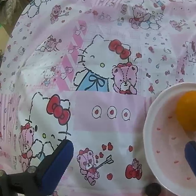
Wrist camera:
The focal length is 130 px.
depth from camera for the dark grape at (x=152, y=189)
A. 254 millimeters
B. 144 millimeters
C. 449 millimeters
B
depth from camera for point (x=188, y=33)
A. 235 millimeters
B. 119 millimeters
A
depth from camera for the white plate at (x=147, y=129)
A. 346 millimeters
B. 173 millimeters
B
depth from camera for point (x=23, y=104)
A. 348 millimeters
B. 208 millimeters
B
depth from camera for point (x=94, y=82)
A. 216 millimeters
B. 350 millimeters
A
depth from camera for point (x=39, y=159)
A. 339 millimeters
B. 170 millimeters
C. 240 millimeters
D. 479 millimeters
B
